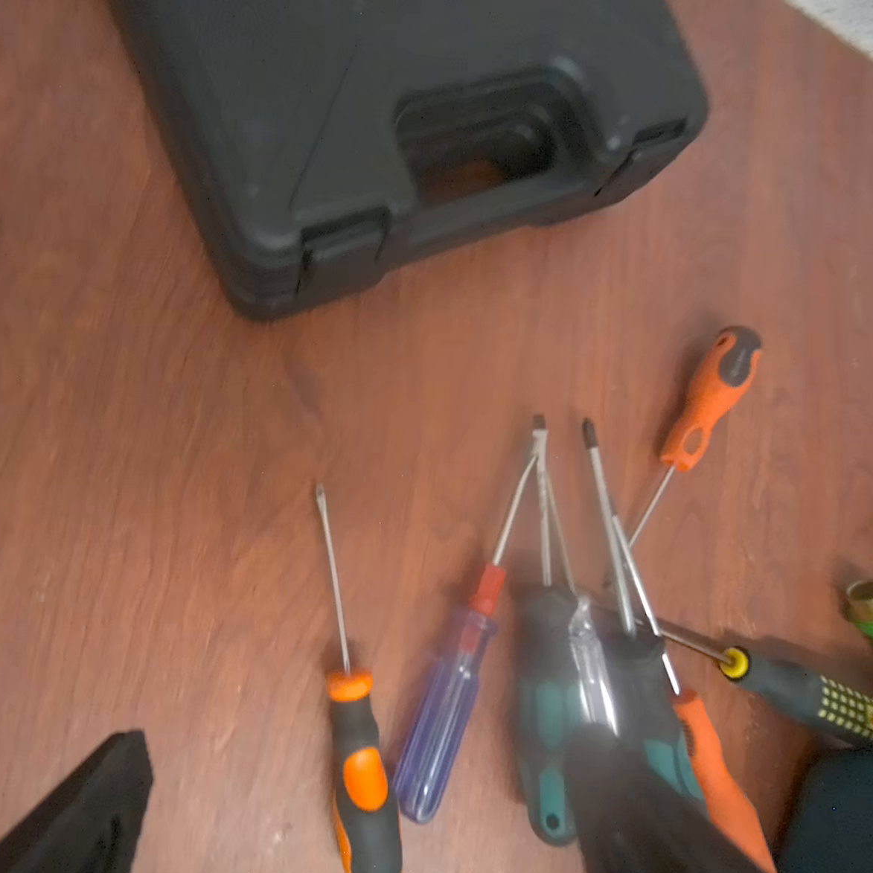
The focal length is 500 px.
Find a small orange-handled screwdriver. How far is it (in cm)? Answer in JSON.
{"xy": [723, 379], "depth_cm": 27.0}
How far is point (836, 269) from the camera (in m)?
0.344
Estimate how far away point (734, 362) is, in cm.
27.2
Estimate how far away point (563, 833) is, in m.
0.212
